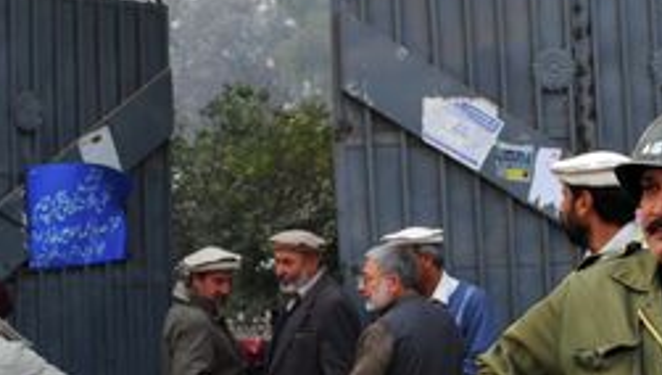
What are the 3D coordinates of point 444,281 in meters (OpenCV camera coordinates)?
(0.46, 0.38, 6.32)

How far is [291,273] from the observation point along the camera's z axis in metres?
6.35

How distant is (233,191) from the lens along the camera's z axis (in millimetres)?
12942

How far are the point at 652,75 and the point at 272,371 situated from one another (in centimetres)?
210

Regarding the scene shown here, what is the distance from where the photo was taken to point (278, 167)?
12.7 metres

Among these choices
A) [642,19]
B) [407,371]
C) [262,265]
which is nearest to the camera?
[407,371]

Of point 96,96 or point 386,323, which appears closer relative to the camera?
point 386,323

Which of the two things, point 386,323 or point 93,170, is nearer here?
point 386,323

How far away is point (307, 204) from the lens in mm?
12529

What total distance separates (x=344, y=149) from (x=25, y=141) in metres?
1.48

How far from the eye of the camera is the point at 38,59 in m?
7.12

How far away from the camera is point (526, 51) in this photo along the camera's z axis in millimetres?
6767

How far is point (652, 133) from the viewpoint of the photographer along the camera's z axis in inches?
109

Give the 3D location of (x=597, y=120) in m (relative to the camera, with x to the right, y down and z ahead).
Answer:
(1.15, -0.29, 6.75)

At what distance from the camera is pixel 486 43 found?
6741 mm

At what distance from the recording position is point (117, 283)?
7498 mm

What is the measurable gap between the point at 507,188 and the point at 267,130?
6.51 metres

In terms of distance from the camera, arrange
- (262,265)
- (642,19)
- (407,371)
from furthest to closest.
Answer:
(262,265)
(642,19)
(407,371)

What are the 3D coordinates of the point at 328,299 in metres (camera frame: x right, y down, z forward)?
(-0.01, 0.45, 6.24)

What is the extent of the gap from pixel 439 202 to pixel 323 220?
18.8 feet

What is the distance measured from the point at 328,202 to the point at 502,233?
5808 millimetres

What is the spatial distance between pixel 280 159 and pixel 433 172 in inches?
239
